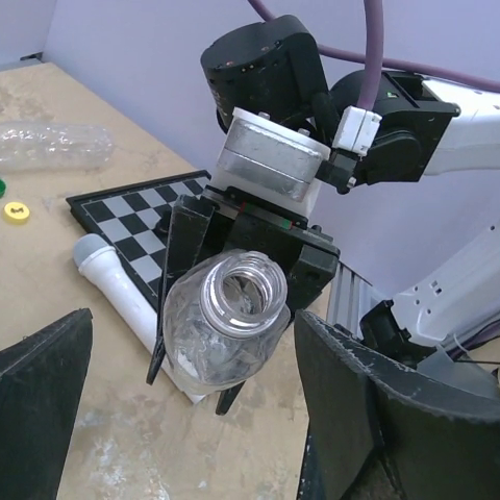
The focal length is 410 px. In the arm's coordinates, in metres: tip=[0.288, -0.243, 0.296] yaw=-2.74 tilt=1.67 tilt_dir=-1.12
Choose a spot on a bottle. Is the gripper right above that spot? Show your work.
Bottle: at (226, 315)
Spot straight below the gripper: below the picture
Error right in the picture ≈ 0.012 m
Error up in the picture ≈ 0.003 m
Picture right, in the arm's axes = (cos(yaw), sin(yaw)) = (cos(-2.74), sin(-2.74)) = (-0.920, -0.391)
Picture up, in the arm's axes = (-sin(yaw), cos(yaw)) = (0.391, -0.920)
Move = error right × picture right + error up × picture up = 0.012 × (-0.920, -0.391) + 0.003 × (0.391, -0.920) = (-0.010, -0.007) m
Target = tip + move = (0.288, -0.243) + (-0.010, -0.007) = (0.278, -0.250) m
Length of the move = √((-0.010)² + (-0.007)²) = 0.012 m
Lined up (within 0.02 m)? 0.012 < 0.02, so yes
